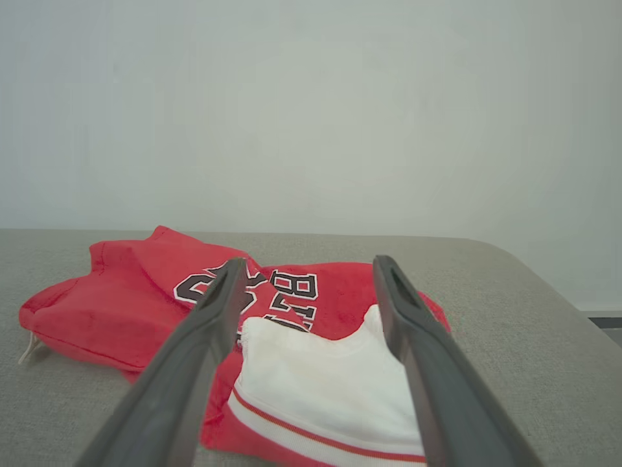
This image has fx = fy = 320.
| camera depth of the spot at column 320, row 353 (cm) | 24.0 |
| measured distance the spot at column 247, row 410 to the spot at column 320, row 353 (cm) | 6.6 |
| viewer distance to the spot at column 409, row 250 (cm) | 48.7 |
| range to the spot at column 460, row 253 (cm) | 49.4 |
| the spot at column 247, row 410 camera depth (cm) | 20.4 |
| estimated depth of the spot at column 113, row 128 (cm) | 63.7 |
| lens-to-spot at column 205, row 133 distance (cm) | 64.0 |
